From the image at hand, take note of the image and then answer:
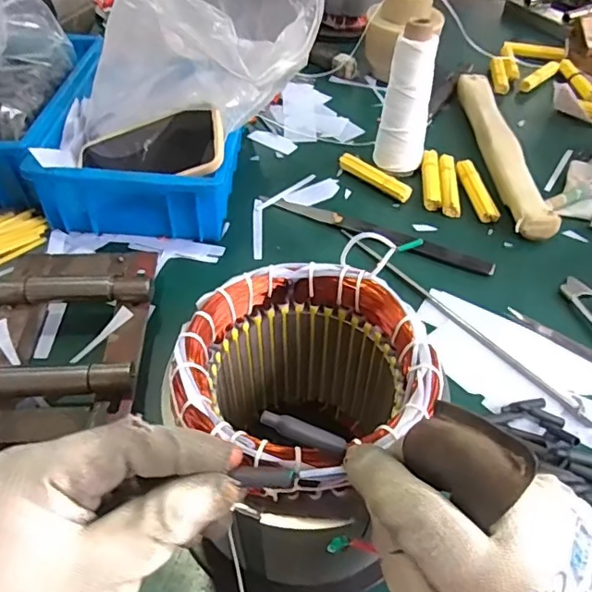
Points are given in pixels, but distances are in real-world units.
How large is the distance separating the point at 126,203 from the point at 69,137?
11.5 centimetres

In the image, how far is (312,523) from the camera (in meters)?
0.251

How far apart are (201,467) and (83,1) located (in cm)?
86.7

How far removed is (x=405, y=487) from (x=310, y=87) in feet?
2.419

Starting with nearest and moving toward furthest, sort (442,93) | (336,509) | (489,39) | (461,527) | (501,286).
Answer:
(461,527) < (336,509) < (501,286) < (442,93) < (489,39)

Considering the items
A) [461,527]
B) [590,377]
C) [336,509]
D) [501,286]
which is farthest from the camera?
[501,286]

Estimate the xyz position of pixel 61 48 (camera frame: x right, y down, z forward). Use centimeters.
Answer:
(-28.6, -30.2, 65.6)

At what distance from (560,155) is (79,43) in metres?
0.653

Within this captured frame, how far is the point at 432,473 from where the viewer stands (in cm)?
20.2

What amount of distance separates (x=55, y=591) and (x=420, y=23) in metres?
0.596

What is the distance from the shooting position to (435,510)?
18.8cm

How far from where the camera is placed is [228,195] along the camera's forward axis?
0.623 m

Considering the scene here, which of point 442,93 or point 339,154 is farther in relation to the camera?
point 442,93

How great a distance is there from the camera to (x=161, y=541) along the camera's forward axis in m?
0.200

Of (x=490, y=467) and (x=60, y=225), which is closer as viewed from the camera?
(x=490, y=467)

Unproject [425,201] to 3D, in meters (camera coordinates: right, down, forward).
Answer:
(0.152, -0.111, 0.630)

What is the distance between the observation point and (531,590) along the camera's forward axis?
173 millimetres

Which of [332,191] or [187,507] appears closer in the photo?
[187,507]

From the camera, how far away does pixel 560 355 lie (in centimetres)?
49.6

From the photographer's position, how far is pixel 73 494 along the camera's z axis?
0.190m

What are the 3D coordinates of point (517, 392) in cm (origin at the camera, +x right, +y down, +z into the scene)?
(19.1, 8.3, 46.3)

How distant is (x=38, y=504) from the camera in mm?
187

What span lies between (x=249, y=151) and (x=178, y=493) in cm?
57.0
